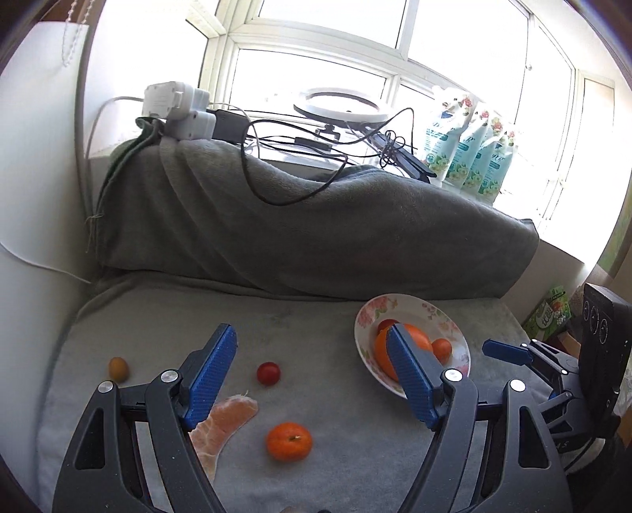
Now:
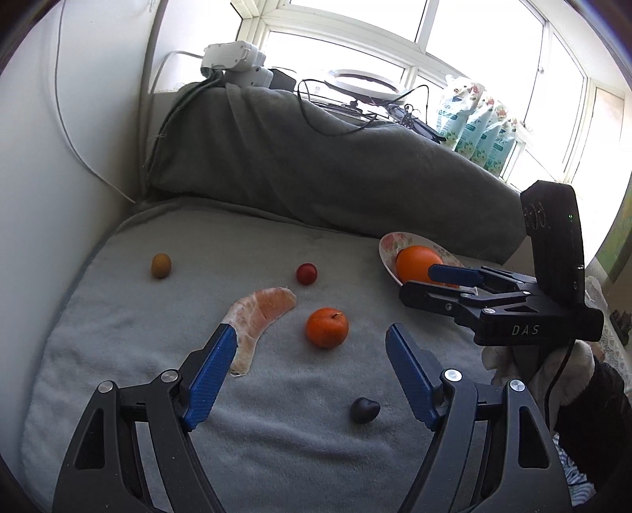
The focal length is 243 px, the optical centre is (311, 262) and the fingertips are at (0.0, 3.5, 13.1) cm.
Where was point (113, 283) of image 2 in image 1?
[80, 385]
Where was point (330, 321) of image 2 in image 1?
[290, 442]
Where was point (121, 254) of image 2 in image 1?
[83, 348]
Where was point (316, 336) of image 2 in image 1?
[277, 453]
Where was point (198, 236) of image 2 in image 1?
[153, 326]
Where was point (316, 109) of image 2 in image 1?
[264, 167]
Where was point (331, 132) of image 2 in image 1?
[286, 198]
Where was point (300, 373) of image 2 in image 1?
[263, 487]
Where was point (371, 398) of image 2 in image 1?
[335, 508]
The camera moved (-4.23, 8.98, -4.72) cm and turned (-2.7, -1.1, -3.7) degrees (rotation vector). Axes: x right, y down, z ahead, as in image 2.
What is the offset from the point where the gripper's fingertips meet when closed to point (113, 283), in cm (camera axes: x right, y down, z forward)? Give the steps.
Match in image 1: (80, 385)
Lens distortion: too large to triangulate
Depth by eye ≈ 20.5 cm
Right of the camera ≈ -22.1 cm
Down from the camera ≈ 2.4 cm
Offset = (right, down, depth) - fingertips = (-22.1, 2.4, 20.5) - (0.0, 3.5, 13.1) = (-22.1, -1.1, 7.4) cm
If I closed now, would that point be between the fingertips? no
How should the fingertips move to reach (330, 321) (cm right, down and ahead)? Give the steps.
Match in image 1: (290, 442)
Lens distortion: too large to triangulate
Depth by eye ≈ 21.6 cm
Right of the camera ≈ 1.7 cm
Down from the camera ≈ 5.4 cm
Offset = (right, down, depth) - fingertips = (1.7, 5.4, 21.6) - (0.0, 3.5, 13.1) = (1.7, 1.9, 8.5) cm
If I closed now, would that point be between the fingertips? no
